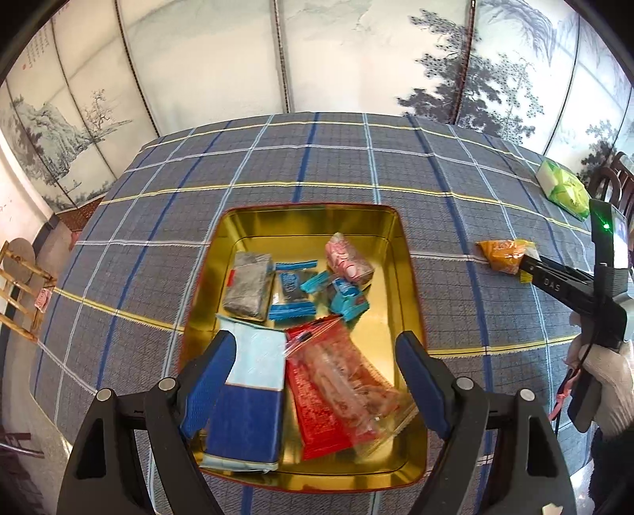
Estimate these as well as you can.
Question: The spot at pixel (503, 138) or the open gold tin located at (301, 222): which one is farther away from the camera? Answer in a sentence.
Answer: Seen from the camera, of the spot at pixel (503, 138) and the open gold tin located at (301, 222) the further one is the spot at pixel (503, 138).

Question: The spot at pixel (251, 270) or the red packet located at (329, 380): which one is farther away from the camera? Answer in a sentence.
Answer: Seen from the camera, of the spot at pixel (251, 270) and the red packet located at (329, 380) the further one is the spot at pixel (251, 270).

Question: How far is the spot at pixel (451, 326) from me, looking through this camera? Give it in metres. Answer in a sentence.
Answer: Relative to the camera, the spot at pixel (451, 326) sits at a depth of 0.205 metres.

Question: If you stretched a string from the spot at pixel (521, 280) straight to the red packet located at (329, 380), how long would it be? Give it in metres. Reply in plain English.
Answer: Straight-line distance, the spot at pixel (521, 280) to the red packet located at (329, 380): 0.260 metres.

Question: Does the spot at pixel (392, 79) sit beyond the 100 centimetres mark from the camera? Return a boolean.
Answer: False

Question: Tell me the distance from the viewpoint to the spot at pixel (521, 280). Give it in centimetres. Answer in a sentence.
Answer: The distance between the lens and the spot at pixel (521, 280) is 22.1 centimetres.

